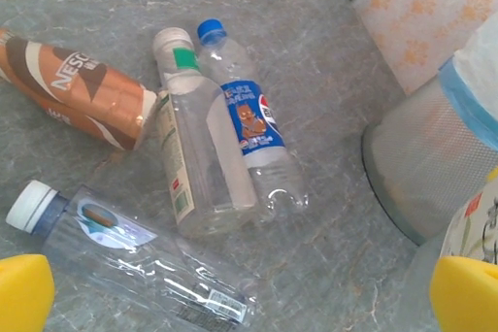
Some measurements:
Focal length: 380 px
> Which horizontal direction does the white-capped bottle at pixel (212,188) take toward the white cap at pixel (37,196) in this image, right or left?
left
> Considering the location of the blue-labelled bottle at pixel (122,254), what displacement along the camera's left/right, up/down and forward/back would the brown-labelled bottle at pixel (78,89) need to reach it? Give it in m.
0.044 metres to the right, 0.112 metres down, 0.036 metres back
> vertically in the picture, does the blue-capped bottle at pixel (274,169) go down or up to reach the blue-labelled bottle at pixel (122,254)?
down
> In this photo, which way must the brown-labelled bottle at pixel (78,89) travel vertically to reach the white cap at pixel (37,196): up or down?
down
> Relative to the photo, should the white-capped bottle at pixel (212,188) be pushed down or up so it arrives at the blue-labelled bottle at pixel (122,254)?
down
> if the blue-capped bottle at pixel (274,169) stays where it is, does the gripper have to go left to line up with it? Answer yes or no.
no
